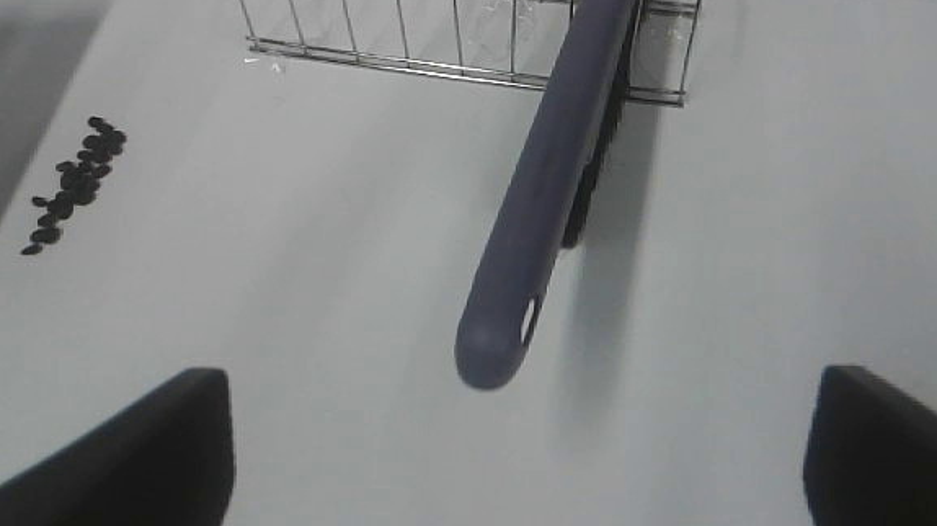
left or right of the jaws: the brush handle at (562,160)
right
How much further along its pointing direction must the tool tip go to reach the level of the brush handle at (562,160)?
25 cm along the approach axis.
